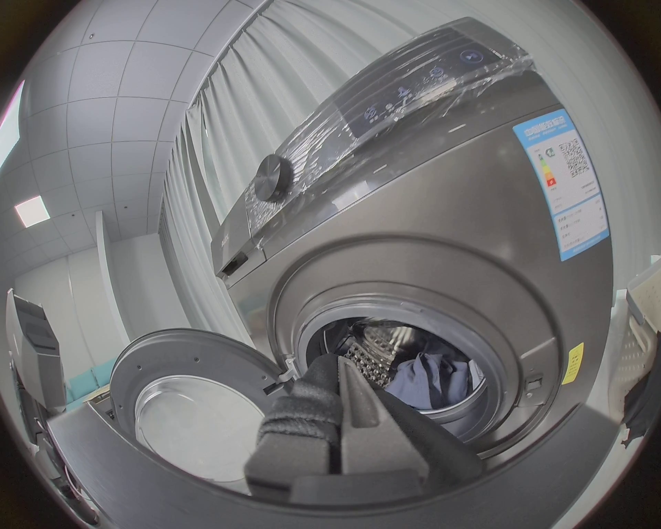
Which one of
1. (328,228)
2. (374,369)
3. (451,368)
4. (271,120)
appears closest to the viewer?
(328,228)

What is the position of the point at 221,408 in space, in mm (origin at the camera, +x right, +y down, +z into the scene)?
(-204, 270, 242)

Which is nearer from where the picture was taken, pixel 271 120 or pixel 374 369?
pixel 374 369

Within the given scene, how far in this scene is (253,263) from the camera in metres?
0.27

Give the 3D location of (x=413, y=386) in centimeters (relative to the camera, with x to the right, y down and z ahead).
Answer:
(17.4, 26.0, 31.2)

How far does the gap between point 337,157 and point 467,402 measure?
40.2 centimetres

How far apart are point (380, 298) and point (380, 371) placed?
1.547 ft

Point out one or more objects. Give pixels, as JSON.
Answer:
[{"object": "dark grey garment", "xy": [303, 406]}]

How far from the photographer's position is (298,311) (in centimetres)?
26.7

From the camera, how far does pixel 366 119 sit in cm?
12.6

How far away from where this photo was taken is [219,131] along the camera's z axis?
3.496ft

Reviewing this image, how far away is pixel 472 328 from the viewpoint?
137mm

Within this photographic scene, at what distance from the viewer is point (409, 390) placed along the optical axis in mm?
312

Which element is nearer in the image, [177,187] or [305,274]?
[305,274]

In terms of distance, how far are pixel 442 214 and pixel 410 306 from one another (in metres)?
0.09

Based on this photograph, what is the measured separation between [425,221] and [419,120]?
0.266 ft

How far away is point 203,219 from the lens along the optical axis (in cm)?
116.4

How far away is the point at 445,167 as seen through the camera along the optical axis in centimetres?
11.2
